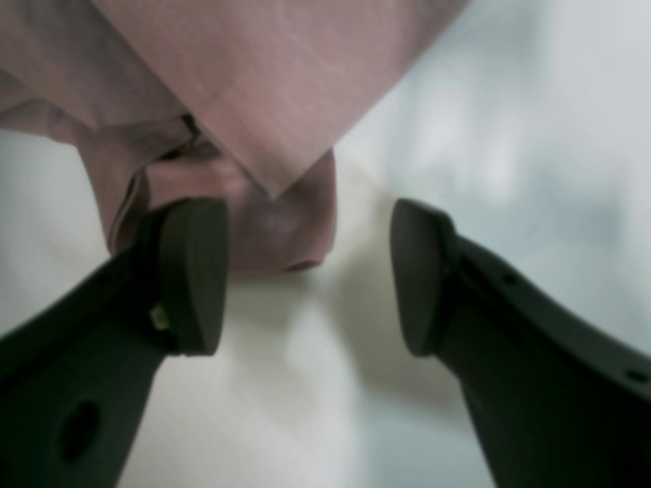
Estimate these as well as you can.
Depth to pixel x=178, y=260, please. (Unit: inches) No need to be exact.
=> Roughly 3 inches
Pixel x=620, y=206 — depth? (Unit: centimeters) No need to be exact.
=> Roughly 12 centimeters
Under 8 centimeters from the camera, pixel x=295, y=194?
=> No
